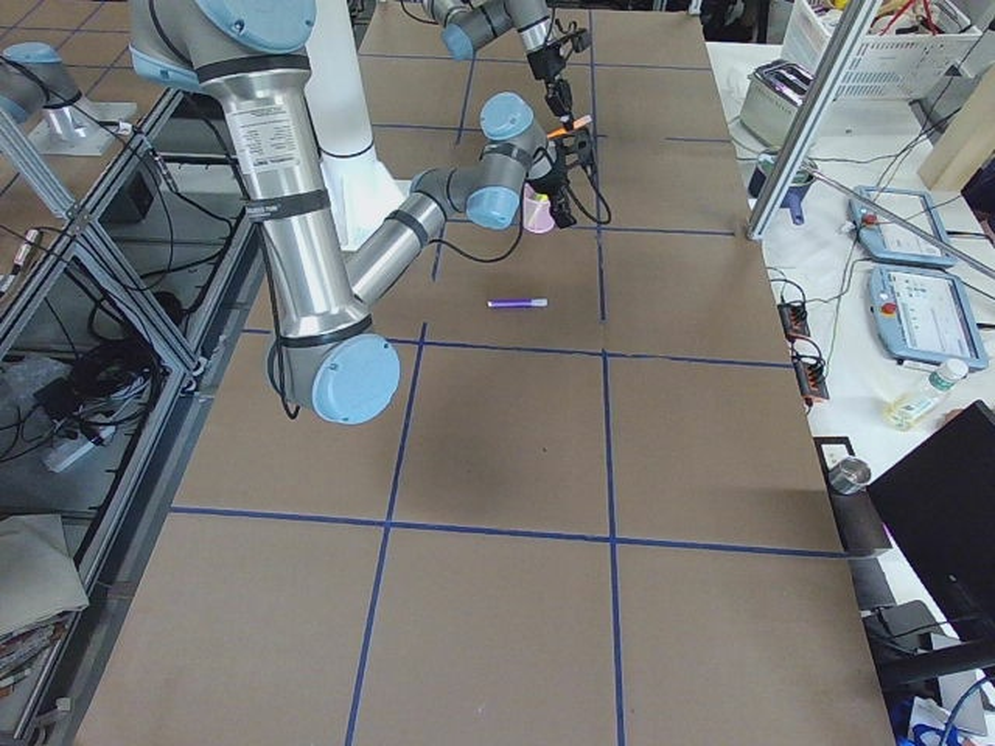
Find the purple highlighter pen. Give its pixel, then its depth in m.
(527, 303), 1.316 m
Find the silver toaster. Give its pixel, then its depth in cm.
(775, 92), 175.2 cm
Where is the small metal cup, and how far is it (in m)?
(851, 476), 1.095 m
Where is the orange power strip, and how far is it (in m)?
(795, 319), 1.375 m
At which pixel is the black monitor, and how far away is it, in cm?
(938, 496), 84.9 cm
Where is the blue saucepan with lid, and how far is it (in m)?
(806, 173), 1.634 m
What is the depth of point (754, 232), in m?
1.415
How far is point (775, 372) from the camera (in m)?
1.213
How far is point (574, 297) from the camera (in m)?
1.334
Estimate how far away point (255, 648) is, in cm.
91.2
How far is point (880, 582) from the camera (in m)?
1.043
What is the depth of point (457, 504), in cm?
104.8
